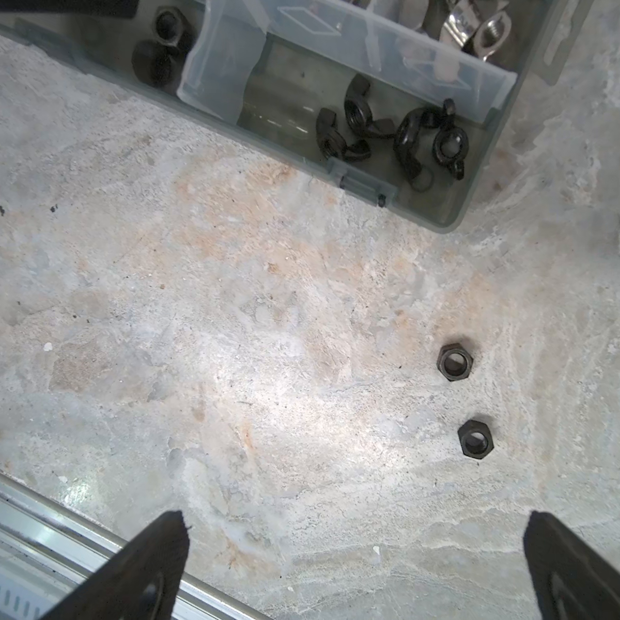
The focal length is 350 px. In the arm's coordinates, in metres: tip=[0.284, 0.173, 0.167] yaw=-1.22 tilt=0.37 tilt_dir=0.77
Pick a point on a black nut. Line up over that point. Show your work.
Black nut: at (475, 433)
Spot straight below the gripper: (384, 379)
Error right in the image ≈ 0.063 m
Error up in the image ≈ -0.033 m
Image right, in the arm's axes = (cos(yaw), sin(yaw)) = (cos(-1.22), sin(-1.22)) = (0.344, -0.939)
Image up, in the arm's axes = (-sin(yaw), cos(yaw)) = (0.939, 0.344)
Move = error right × image right + error up × image up = 0.063 × (0.344, -0.939) + (-0.033) × (0.939, 0.344) = (-0.009, -0.071) m
Target = tip + move = (0.284, 0.173) + (-0.009, -0.071) = (0.275, 0.102) m
Distance to move = √((-0.009)² + (-0.071)²) = 0.072 m
Lined up before the move (within 0.02 m)? 0.072 ≥ 0.02, so no
